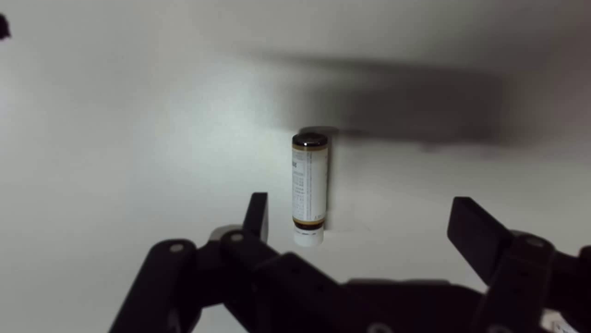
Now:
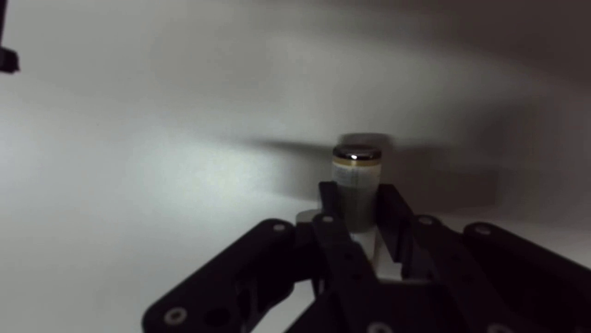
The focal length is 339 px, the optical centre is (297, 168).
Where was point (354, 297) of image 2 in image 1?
on the gripper
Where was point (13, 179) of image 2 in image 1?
[37, 137]
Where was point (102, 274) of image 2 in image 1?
[113, 211]
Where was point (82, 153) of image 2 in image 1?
[90, 117]
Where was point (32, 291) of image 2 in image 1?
[60, 224]
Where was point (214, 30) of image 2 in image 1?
[188, 16]
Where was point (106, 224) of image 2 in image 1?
[113, 173]
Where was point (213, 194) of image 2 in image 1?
[195, 150]
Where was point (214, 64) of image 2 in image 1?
[190, 44]
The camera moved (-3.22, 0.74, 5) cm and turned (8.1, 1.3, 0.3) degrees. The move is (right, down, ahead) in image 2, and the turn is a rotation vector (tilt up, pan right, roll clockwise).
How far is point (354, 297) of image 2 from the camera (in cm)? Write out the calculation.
In image 1: it moves with the camera, so can't triangulate
Depth by eye ≈ 7.9 cm
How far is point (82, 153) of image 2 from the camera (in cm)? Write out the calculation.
In image 1: (90, 117)
Lens distortion: small
Without the rotation = (90, 117) rotated by (-8.1, -1.3, -0.3) degrees = (82, 166)
Parallax in y = 166 − 153 = 13 px
Pixels from centre = 166 − 168 = -2 px
Depth = (focal length × move down − pixels from centre × move ahead) / parallax = (339 × 0.74 − (-2) × 5) / 13 = (250.86 − (-10)) / 13 = 260.86 / 13 = 20.1 cm
